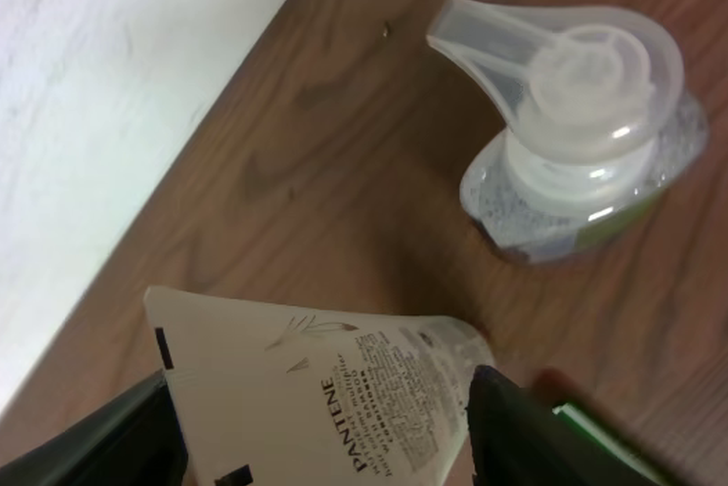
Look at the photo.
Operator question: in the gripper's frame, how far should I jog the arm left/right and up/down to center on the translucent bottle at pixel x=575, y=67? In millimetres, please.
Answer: 55mm right, then 64mm up.
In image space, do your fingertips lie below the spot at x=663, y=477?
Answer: No.
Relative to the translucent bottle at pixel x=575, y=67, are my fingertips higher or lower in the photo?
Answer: Lower.
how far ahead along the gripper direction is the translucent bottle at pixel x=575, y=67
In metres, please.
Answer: 0.034m.
